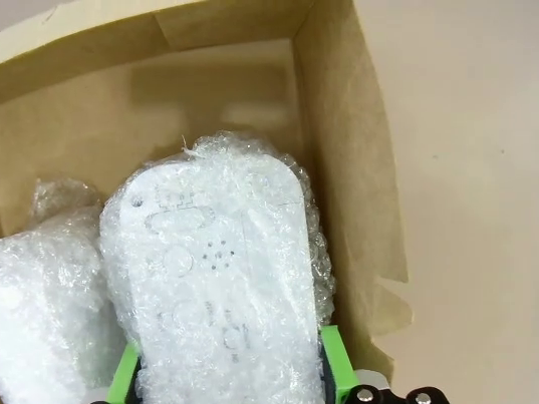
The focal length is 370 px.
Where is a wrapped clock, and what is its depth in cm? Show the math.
Position in the image: (212, 301)
Opposite edges: (116, 308), (315, 301)
Span in the image = sqrt((315 - 116)**2 + (308 - 301)**2) = 199 px
Actual span ~ 7.0 cm
Distance = focal length * actual span / span in the image = 370 * 7.0 / 199 = 13.0 cm
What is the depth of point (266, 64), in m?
0.167
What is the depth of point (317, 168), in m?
0.169
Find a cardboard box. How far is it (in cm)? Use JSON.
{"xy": [347, 169], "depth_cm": 12.8}
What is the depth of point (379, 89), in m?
0.093
